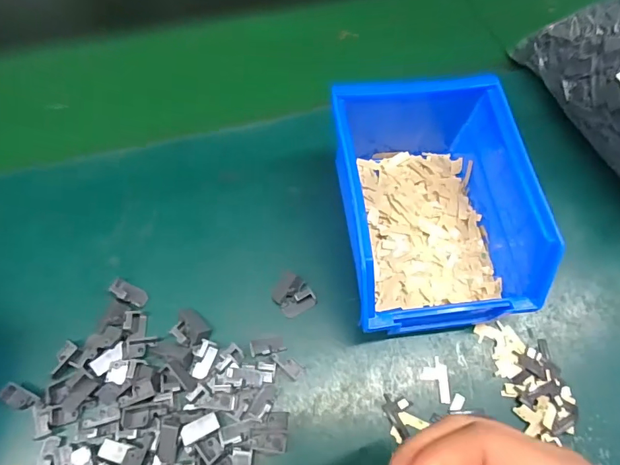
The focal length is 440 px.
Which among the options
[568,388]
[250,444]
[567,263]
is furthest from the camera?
[567,263]

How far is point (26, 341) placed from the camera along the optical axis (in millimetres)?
266

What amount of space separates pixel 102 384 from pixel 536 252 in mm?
253

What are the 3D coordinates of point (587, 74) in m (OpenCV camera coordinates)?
(0.206, -0.117, 0.325)

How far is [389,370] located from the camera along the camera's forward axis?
26.9cm

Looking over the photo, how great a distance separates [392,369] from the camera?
0.269 metres

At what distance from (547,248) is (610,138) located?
13.6 cm

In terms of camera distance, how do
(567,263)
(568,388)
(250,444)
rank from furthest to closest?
(567,263), (568,388), (250,444)

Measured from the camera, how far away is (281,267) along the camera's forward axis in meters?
0.290

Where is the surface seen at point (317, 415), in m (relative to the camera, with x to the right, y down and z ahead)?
(0.005, 0.106, 0.256)

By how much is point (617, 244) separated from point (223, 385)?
284 millimetres

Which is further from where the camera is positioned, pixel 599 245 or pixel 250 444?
pixel 599 245

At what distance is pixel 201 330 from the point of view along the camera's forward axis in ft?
0.872

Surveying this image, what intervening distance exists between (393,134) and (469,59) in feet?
0.481

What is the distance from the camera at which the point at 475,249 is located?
28.8cm

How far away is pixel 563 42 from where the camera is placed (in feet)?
1.131

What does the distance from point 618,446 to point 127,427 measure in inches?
11.09

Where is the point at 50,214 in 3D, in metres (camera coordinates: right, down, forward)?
(-0.172, -0.012, 0.292)

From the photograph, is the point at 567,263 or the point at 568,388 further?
the point at 567,263

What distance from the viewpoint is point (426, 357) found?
0.273 metres

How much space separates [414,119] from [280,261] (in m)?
0.140

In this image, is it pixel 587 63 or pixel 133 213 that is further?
pixel 587 63

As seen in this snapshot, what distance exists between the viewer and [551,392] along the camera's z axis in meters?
0.264
